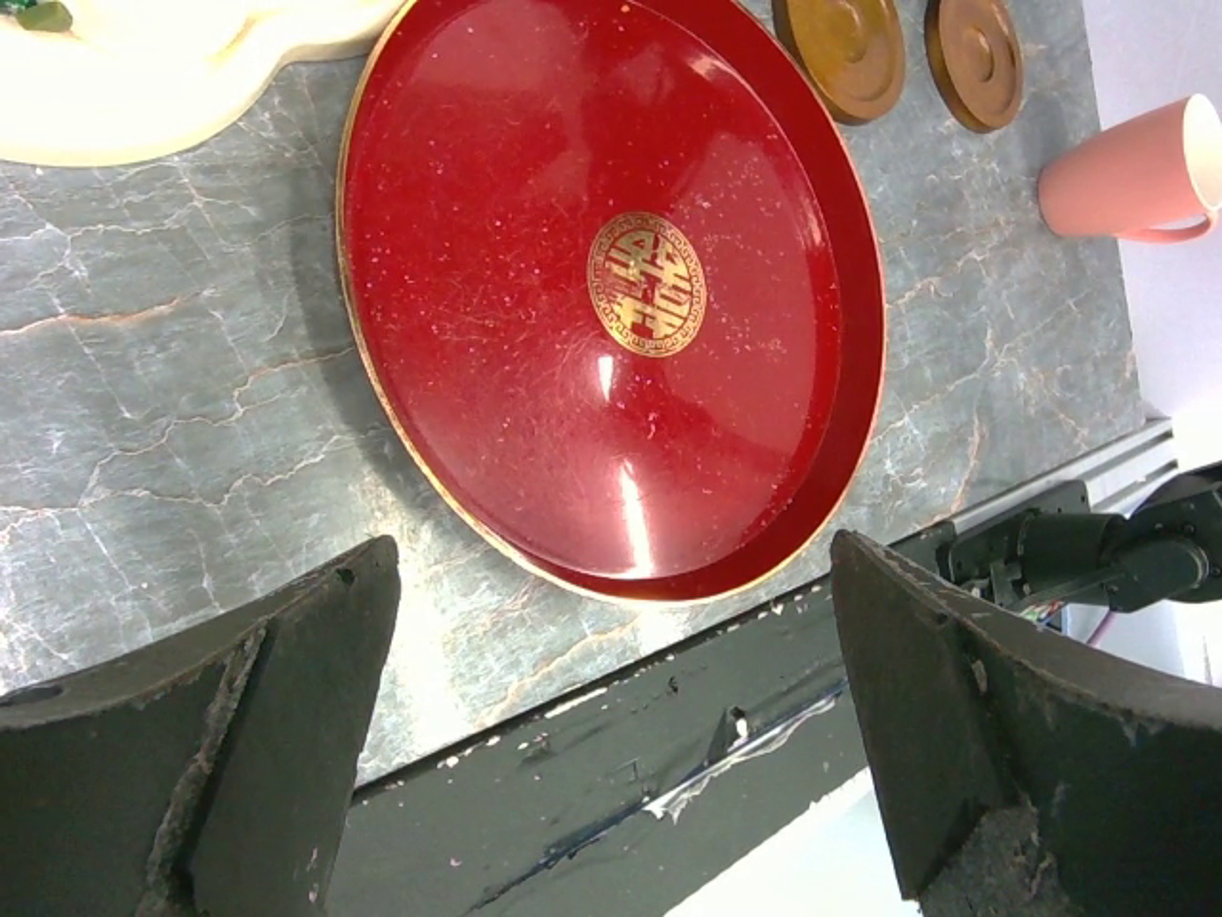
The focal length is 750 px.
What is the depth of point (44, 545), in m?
0.23
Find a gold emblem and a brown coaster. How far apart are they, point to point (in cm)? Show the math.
Gold emblem: pixel (642, 268), depth ≈ 35.8 cm
Brown coaster: pixel (974, 48), depth ≈ 53.5 cm
Offset in the image plane ≈ 32.0 cm
Depth offset = 53.5 − 35.8 = 17.7 cm
Distance = √(offset in the image plane² + depth offset²) = √(32.0² + 17.7²) = 36.6 cm
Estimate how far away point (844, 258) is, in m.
0.43
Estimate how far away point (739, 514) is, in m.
0.39
